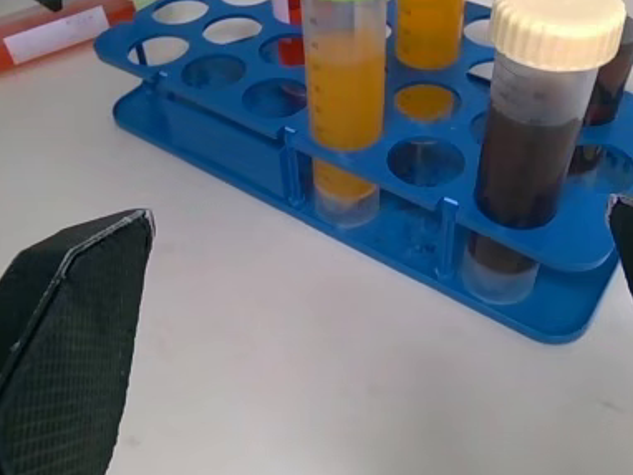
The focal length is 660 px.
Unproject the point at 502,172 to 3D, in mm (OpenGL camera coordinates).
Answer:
(58, 20, -200)

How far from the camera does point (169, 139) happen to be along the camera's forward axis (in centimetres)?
30.4

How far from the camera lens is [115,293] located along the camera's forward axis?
0.085m

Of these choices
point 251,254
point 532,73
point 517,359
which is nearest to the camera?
point 532,73

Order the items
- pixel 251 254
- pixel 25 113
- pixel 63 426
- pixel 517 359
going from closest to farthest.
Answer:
1. pixel 63 426
2. pixel 517 359
3. pixel 251 254
4. pixel 25 113

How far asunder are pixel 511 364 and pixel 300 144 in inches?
4.26

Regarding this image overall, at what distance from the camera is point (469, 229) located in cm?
23.1

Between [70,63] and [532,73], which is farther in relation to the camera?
[70,63]

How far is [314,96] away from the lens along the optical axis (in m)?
0.231

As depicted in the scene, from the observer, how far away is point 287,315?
24.4 cm

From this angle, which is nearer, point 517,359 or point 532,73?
point 532,73

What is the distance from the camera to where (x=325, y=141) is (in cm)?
24.1

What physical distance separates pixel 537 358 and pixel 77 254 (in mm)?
185

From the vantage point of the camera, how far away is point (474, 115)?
9.91 inches

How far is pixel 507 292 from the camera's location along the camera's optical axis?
0.235m

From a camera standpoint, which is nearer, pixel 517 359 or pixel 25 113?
pixel 517 359

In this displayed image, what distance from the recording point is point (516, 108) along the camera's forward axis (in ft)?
0.600

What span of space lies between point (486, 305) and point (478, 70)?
0.343ft

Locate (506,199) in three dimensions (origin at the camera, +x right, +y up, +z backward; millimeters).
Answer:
(60, 12, -205)

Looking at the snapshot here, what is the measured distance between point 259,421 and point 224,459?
16 mm

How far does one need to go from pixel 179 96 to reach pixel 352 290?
0.107 m

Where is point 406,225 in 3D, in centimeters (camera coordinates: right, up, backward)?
(3.6, 0.5, -26.2)

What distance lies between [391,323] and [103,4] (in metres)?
0.257
